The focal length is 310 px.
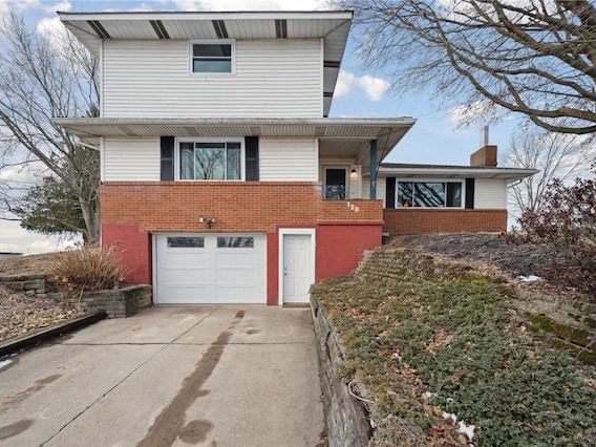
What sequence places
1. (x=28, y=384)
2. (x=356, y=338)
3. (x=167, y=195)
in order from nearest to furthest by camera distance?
(x=356, y=338)
(x=28, y=384)
(x=167, y=195)

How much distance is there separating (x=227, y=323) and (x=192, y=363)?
6.98 feet

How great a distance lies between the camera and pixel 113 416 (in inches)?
130

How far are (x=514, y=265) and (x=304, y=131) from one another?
5902mm

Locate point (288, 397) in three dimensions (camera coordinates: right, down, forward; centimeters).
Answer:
(-12, 207, 367)

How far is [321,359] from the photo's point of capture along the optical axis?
444cm

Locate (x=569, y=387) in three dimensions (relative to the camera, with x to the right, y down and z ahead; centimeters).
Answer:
(179, 109, 206)

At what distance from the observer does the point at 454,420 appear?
78.1 inches

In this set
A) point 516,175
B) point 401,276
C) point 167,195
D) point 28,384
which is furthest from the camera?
point 516,175

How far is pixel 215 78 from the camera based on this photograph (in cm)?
889

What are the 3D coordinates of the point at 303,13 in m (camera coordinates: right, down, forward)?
(0.15, -5.66, 8.29)

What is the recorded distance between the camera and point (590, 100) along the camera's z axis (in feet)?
23.2

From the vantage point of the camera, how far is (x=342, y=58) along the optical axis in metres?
10.1

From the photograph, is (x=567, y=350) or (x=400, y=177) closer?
(x=567, y=350)

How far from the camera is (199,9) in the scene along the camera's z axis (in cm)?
829

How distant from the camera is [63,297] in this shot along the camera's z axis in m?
6.98

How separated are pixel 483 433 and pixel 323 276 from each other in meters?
6.67

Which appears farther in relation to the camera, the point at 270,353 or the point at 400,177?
the point at 400,177

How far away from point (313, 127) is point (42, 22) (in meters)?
14.7

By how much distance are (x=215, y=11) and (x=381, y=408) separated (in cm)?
976

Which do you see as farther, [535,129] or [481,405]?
[535,129]

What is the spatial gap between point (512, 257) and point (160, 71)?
31.6 feet

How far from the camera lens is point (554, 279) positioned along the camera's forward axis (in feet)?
11.0
